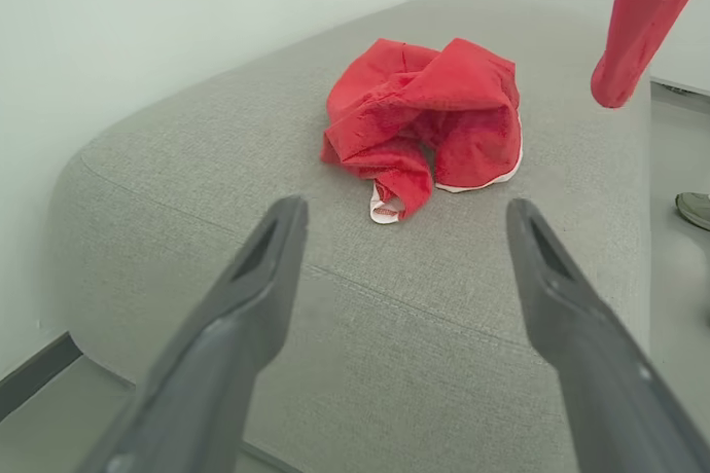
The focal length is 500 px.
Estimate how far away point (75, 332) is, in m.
0.502
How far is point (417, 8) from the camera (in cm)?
97.0
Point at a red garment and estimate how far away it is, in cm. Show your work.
Position in the image: (415, 98)
Opposite edges: (325, 130), (520, 130)
Apparent size = 520 - 325 = 195 px
Real size ≈ 15.8 cm
Distance = focal length · real size / apparent size = 500 · 15.8 / 195 = 40.5 cm
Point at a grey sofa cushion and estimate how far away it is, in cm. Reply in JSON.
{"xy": [405, 401], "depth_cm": 37.4}
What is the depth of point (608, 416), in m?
0.079
